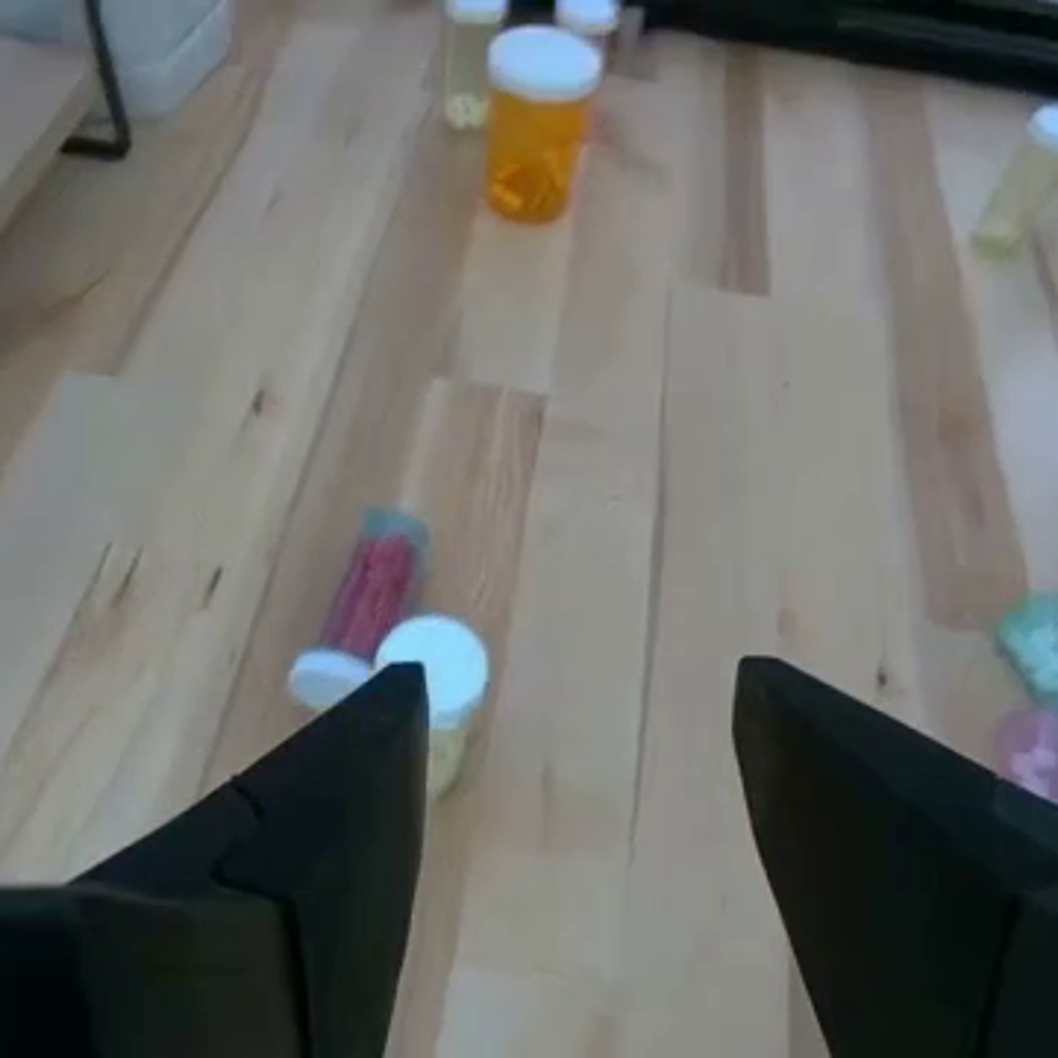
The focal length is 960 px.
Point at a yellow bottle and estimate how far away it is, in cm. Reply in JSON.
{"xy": [548, 69], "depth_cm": 37.3}
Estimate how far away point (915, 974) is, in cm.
6.9
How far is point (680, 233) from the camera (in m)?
0.43
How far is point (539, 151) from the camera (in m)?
0.39
